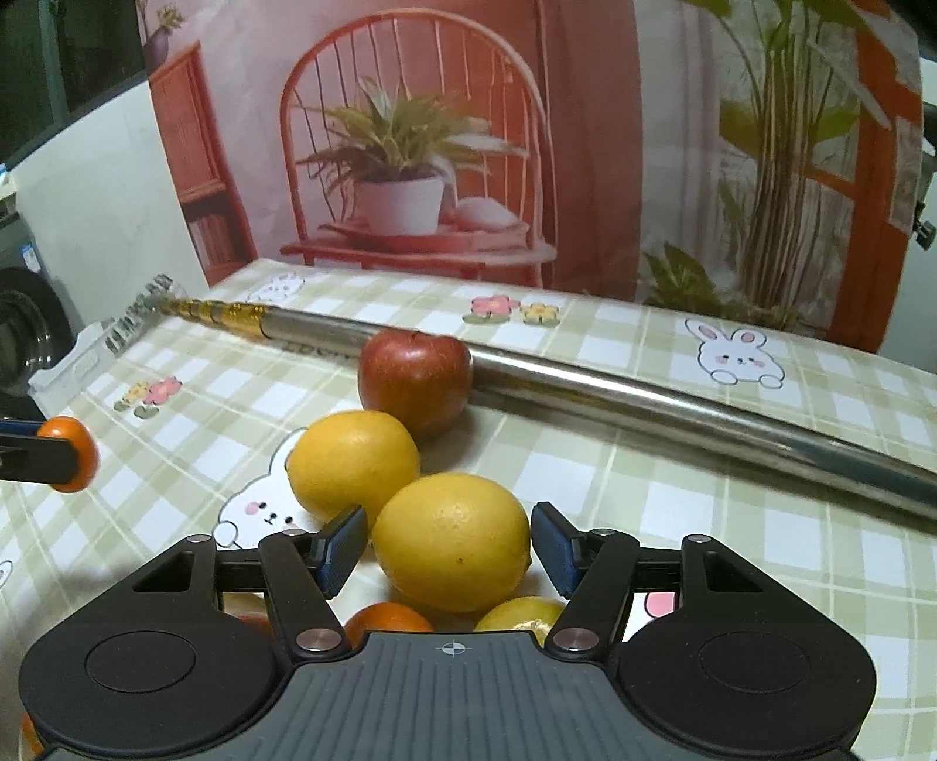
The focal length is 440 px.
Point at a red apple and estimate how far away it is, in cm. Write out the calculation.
Pixel: (414, 376)
Opposite edges: (358, 376), (468, 394)
Size in pixels = sqrt((468 - 358)**2 + (394 - 376)**2) = 111 px
True size ~ 5.7 cm
Distance = focal length * true size / size in pixels = 440 * 5.7 / 111 = 22.6 cm
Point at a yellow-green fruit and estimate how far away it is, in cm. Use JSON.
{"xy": [534, 614], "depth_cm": 12.5}
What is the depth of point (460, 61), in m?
0.405
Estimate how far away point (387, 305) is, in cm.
38.8
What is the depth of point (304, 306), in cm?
41.1
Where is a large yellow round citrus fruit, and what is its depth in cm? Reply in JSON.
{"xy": [454, 535], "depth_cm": 14.5}
